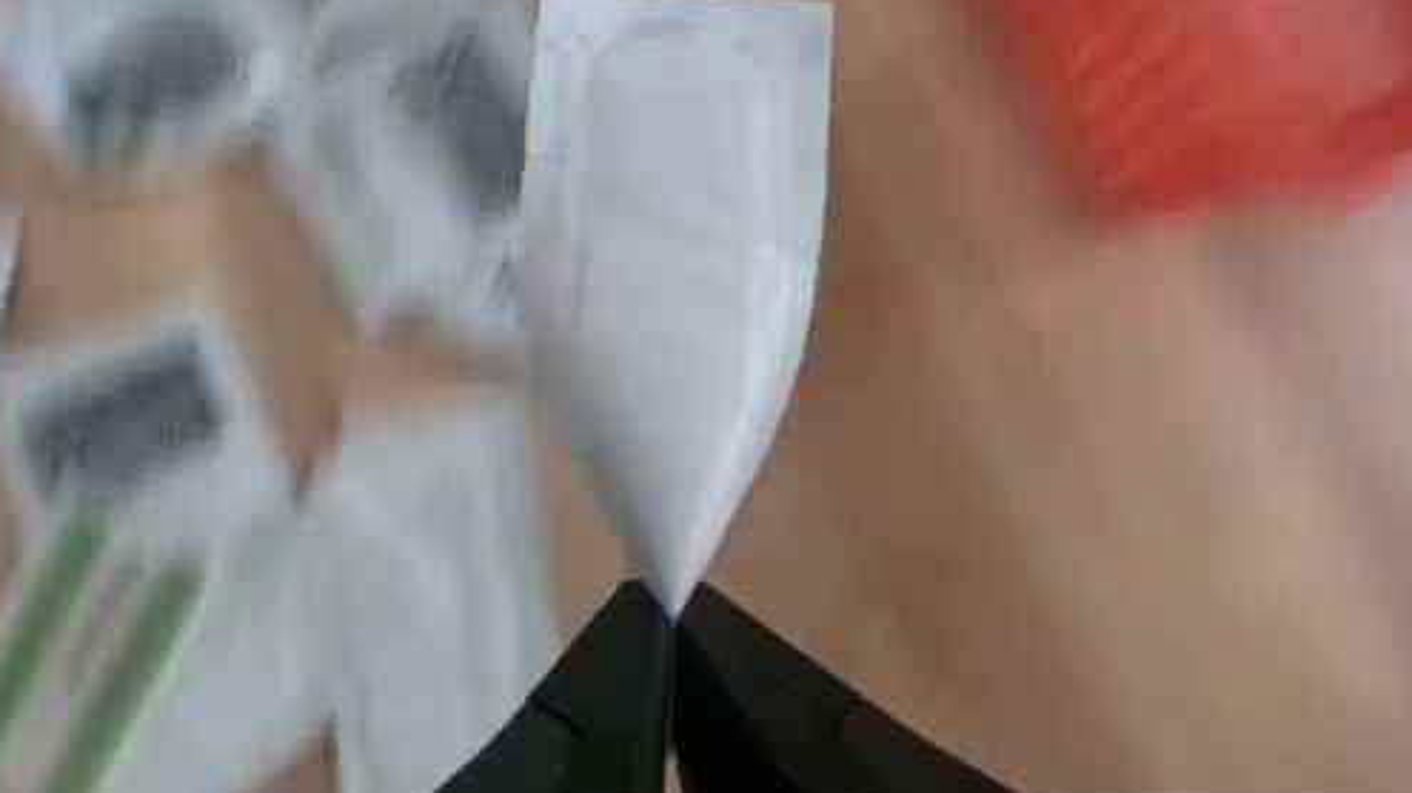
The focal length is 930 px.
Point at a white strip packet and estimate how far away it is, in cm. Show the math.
Pixel: (435, 609)
Opposite edges: (322, 622), (548, 588)
Apparent size = √((548 − 322)² + (622 − 588)²) = 229 px
Real size ≈ 4.3 cm
Distance = focal length × real size ÷ apparent size = 930 × 4.3 ÷ 229 = 17.5 cm
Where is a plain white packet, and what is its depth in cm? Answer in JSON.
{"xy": [706, 318], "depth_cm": 11.0}
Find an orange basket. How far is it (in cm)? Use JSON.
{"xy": [1188, 69], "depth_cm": 16.0}
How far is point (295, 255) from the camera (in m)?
0.182
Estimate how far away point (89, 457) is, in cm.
17.8
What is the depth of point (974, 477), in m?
0.181
